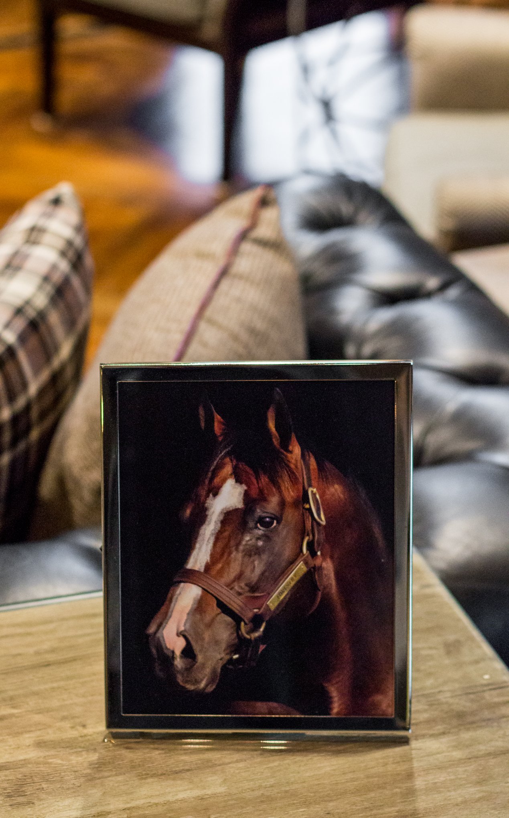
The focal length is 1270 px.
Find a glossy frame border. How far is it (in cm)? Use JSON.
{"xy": [114, 554], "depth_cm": 100.6}
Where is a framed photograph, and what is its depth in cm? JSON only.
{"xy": [258, 547], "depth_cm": 99.6}
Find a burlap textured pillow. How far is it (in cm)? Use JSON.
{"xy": [181, 323], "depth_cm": 135.1}
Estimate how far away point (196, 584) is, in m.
1.00
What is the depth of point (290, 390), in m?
0.99
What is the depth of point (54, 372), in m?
1.47
